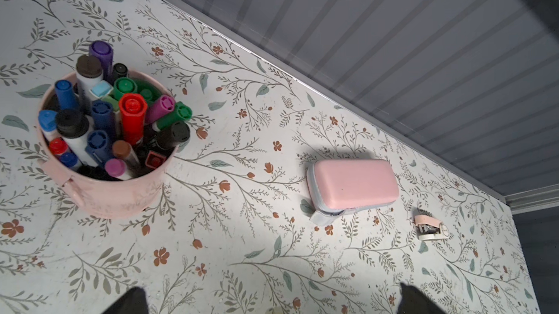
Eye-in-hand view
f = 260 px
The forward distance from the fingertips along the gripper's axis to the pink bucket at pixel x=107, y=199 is 10 centimeters.
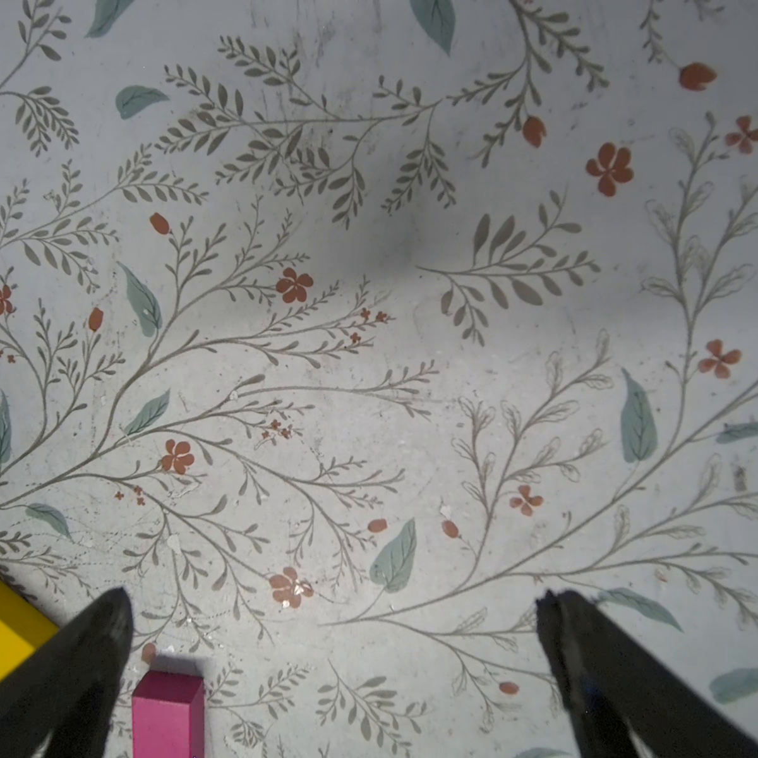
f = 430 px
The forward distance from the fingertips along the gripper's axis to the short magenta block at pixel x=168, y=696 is 5 centimeters.
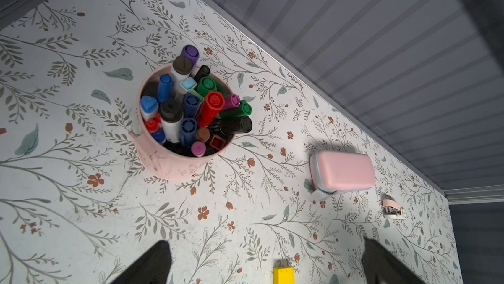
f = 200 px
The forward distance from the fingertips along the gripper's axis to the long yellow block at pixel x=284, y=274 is 11 centimeters.
